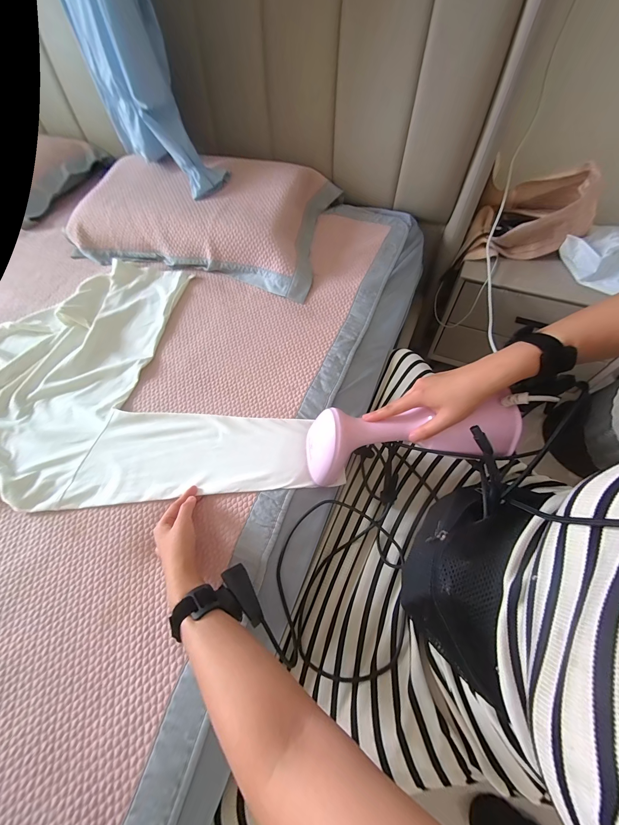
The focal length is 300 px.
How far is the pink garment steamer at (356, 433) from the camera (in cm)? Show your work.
Endpoints: (306, 450), (521, 415)
Actual span ≈ 30.8 cm
Span in pixels = sqrt((521 - 306)^2 + (450 - 415)^2) = 218 px
Distance = focal length * actual span / span in pixels = 300 * 30.8 / 218 = 42.4 cm
